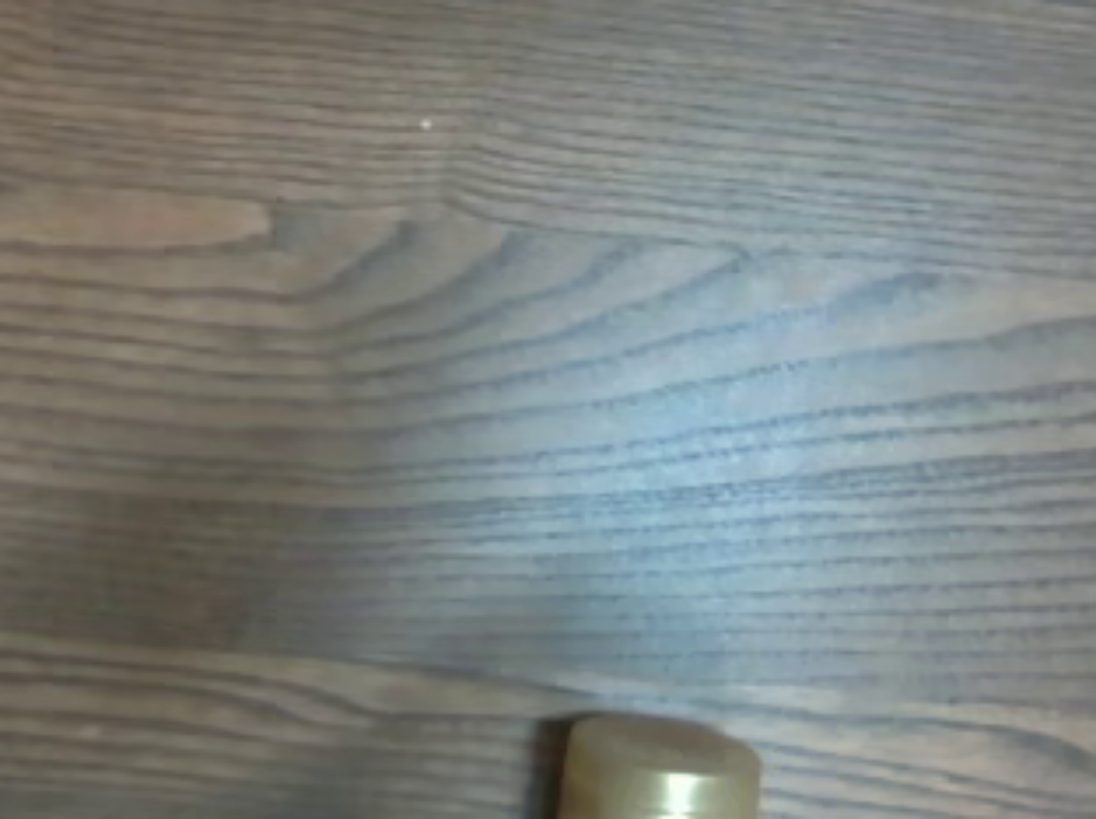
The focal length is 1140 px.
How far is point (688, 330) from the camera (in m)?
0.313
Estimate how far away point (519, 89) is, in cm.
31.6
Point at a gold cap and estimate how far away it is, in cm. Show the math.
Position in the image: (660, 782)
Endpoints: (565, 786), (752, 807)
Size in pixels = sqrt((752 - 565)^2 + (807 - 786)^2) = 188 px
Real size: about 4.4 cm
Depth = focal length * real size / size in pixels = 1140 * 4.4 / 188 = 26.7 cm
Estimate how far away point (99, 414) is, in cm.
30.6
